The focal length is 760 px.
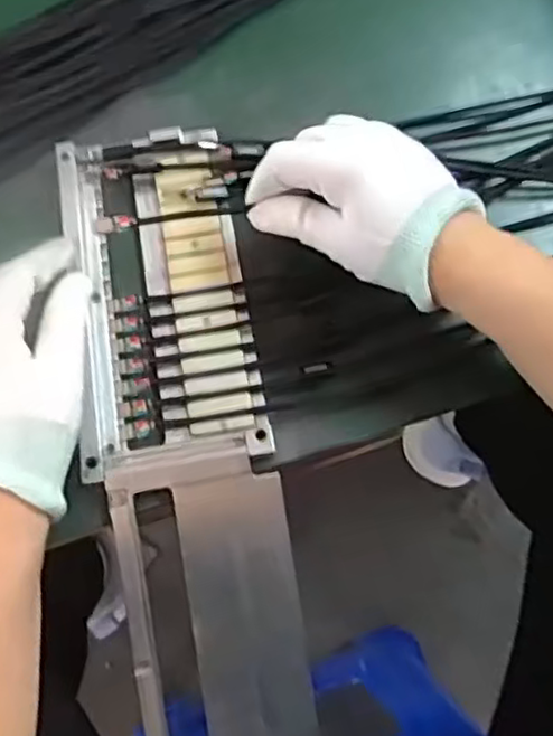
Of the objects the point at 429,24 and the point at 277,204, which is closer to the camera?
the point at 277,204

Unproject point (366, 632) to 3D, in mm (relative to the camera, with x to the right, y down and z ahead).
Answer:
(131, 384, 1216)

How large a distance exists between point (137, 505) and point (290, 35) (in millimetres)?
319

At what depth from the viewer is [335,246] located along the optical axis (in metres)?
0.384

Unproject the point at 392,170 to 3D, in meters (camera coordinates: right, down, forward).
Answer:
(0.056, -0.097, 0.364)

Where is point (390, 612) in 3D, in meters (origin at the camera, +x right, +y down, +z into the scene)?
(0.167, 0.357, 1.225)

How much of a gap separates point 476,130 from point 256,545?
0.957 ft

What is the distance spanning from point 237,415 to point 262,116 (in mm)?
197

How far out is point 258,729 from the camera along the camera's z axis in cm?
42.0

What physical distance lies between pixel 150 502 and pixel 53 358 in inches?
3.67

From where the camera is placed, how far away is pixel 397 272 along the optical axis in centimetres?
36.7

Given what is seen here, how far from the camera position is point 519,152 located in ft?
1.553

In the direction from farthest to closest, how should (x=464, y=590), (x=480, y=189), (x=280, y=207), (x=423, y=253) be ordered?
(x=464, y=590) → (x=480, y=189) → (x=280, y=207) → (x=423, y=253)

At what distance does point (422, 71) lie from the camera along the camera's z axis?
503 millimetres

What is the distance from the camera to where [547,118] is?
1.575ft

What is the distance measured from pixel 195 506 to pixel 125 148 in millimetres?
215

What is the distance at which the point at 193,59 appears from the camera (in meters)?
0.475

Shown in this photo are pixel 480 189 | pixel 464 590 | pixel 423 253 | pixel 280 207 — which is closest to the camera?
pixel 423 253

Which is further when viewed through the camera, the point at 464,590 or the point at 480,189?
the point at 464,590

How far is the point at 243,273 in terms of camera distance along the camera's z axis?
439 millimetres

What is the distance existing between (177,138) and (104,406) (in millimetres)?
171

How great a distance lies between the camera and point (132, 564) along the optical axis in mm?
400

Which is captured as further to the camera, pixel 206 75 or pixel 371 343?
pixel 206 75
